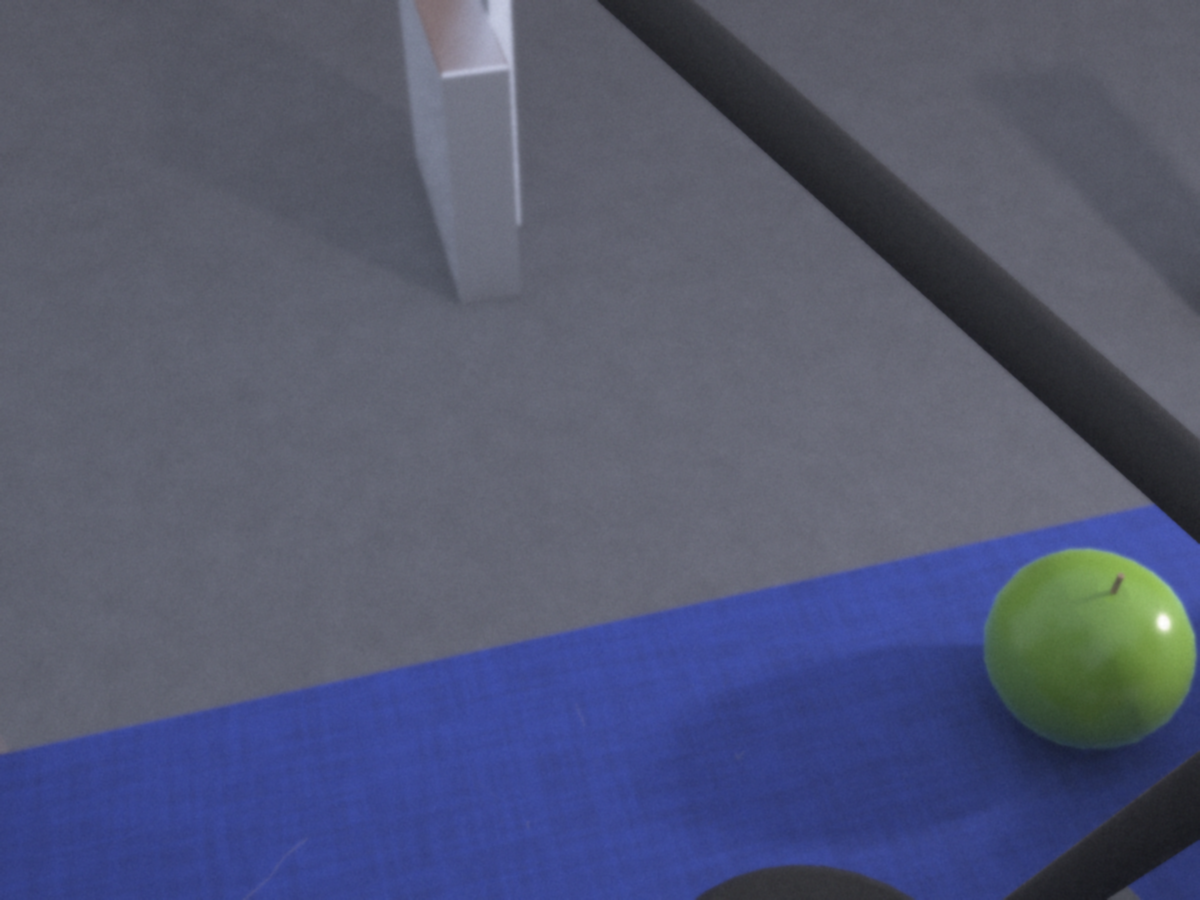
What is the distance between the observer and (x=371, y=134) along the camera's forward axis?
2.473 metres

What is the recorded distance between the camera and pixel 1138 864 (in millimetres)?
251

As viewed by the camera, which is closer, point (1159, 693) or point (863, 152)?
point (863, 152)

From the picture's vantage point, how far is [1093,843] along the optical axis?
262mm

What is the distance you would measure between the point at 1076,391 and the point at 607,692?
0.364 m

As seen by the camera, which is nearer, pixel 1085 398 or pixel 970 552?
pixel 1085 398

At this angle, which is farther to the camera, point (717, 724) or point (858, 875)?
point (717, 724)

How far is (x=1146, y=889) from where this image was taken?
1.601ft

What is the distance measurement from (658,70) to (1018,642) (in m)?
2.297

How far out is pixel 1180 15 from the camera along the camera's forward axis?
9.210 feet

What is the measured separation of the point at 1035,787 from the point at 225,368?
170.5cm

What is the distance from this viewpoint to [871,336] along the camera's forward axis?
6.848 ft

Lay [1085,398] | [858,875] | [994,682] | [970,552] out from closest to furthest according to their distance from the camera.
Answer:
[1085,398], [858,875], [994,682], [970,552]

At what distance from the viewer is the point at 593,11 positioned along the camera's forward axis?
280.2cm

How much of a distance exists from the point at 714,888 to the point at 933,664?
14.7cm

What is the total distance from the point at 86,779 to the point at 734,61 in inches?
16.31

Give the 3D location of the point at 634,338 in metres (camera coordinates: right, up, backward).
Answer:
(0.055, 0.177, -2.080)

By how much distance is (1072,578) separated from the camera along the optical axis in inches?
19.67

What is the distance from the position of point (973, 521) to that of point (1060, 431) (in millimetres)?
240

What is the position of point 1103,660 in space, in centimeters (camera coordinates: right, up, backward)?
(18.5, -7.7, -48.1)

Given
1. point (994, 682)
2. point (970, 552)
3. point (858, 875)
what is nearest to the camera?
point (858, 875)

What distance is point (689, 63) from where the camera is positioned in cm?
23.5

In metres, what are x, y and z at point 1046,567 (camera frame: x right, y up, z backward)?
(0.174, -0.046, -0.511)
